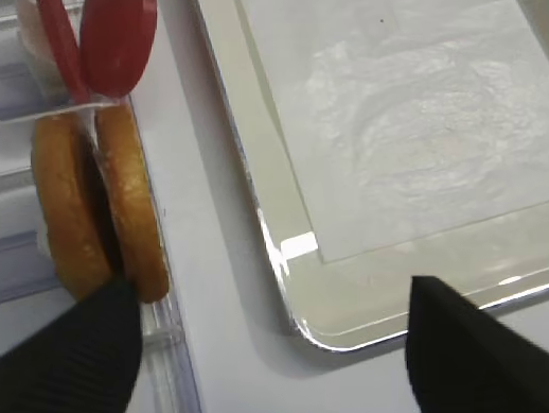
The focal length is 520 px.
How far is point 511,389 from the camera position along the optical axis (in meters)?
0.075

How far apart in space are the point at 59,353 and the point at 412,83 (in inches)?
12.66

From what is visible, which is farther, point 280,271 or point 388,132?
point 388,132

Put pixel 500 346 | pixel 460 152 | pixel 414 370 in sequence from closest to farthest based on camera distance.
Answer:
pixel 500 346 < pixel 414 370 < pixel 460 152

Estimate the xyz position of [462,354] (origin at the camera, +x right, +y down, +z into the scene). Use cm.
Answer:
(3.3, 2.6, 9.2)

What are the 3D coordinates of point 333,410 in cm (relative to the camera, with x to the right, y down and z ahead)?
(3.3, 11.3, 29.3)

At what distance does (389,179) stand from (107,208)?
0.598ft

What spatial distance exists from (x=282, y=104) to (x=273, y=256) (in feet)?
0.344

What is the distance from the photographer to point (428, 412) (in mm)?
109

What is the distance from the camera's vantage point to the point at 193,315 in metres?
0.300

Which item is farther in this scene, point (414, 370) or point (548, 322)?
point (548, 322)

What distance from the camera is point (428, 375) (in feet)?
0.353

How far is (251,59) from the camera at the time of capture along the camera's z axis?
1.149 feet

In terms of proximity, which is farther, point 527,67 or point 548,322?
point 527,67

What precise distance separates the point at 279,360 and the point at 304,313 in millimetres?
30

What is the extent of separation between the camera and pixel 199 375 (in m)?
0.291

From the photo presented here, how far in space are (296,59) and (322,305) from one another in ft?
0.543

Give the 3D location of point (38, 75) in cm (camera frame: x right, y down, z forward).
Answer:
(-13.6, -7.5, 30.0)

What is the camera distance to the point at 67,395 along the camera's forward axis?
8.3cm

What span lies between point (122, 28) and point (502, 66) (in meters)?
0.259

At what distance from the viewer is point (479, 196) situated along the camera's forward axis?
33.7 centimetres

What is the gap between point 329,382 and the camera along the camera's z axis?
0.297m

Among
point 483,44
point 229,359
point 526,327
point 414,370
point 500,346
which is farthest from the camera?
point 483,44
